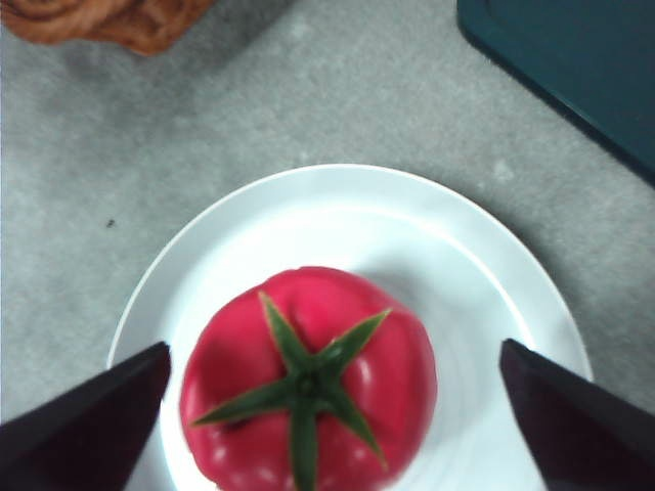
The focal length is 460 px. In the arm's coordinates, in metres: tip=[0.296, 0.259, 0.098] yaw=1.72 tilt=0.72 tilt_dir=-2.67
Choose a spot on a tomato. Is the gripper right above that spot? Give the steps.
Tomato: pixel (387, 377)
Where the gripper would land: (339, 354)
Offset right in the image ~ 0.012 m
Offset up in the image ~ -0.006 m
Image right, in the arm's axes = (cos(yaw), sin(yaw)) = (cos(1.72), sin(1.72)) = (-0.149, 0.989)
Image up, in the arm's axes = (-sin(yaw), cos(yaw)) = (-0.989, -0.149)
Move = offset right * image right + offset up * image up = 0.012 * (-0.149, 0.989) + (-0.006) * (-0.989, -0.149) = (0.004, 0.013) m
New position = tip + move = (0.296, 0.259) + (0.004, 0.013) = (0.300, 0.272) m
Distance to move = sqrt(0.004**2 + 0.013**2) = 0.014 m
Lined up (within 0.02 m)? 0.014 < 0.02, so yes
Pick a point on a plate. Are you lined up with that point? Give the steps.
Plate: pixel (387, 225)
Where the gripper would land: (339, 354)
Offset right in the image ~ 0.006 m
Offset up in the image ~ 0.058 m
Image right, in the arm's axes = (cos(yaw), sin(yaw)) = (cos(1.72), sin(1.72)) = (-0.149, 0.989)
Image up, in the arm's axes = (-sin(yaw), cos(yaw)) = (-0.989, -0.149)
Move = offset right * image right + offset up * image up = 0.006 * (-0.149, 0.989) + 0.058 * (-0.989, -0.149) = (-0.058, -0.003) m
New position = tip + move = (0.296, 0.259) + (-0.058, -0.003) = (0.238, 0.256) m
Distance to move = sqrt((-0.058)**2 + (-0.003)**2) = 0.058 m
Lined up (within 0.02 m)? 0.058 >= 0.02, so no
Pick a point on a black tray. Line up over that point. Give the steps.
Black tray: pixel (583, 53)
Where the gripper would land: (339, 354)
Offset right in the image ~ 0.090 m
Offset up in the image ~ 0.127 m
Image right, in the arm's axes = (cos(yaw), sin(yaw)) = (cos(1.72), sin(1.72)) = (-0.149, 0.989)
Image up, in the arm's axes = (-sin(yaw), cos(yaw)) = (-0.989, -0.149)
Move = offset right * image right + offset up * image up = 0.090 * (-0.149, 0.989) + 0.127 * (-0.989, -0.149) = (-0.139, 0.070) m
New position = tip + move = (0.296, 0.259) + (-0.139, 0.070) = (0.157, 0.329) m
Distance to move = sqrt((-0.139)**2 + 0.070**2) = 0.156 m
Lined up before the move (within 0.02 m)? 0.156 >= 0.02, so no
